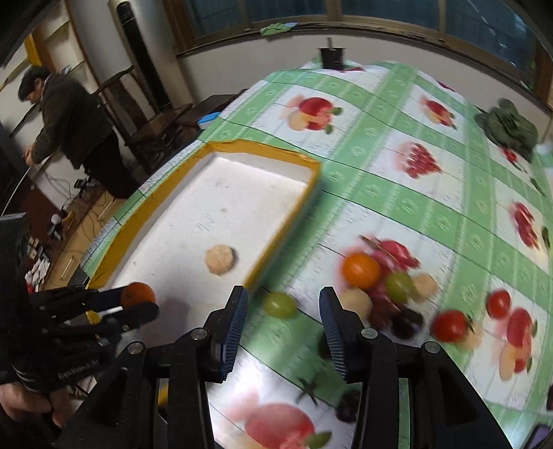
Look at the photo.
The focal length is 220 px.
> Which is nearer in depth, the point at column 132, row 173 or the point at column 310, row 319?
point at column 310, row 319
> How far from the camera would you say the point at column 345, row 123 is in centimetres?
32.0
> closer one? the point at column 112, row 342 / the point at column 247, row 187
point at column 112, row 342
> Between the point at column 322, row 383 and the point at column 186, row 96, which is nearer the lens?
point at column 322, row 383
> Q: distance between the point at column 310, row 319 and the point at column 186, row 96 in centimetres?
203.1
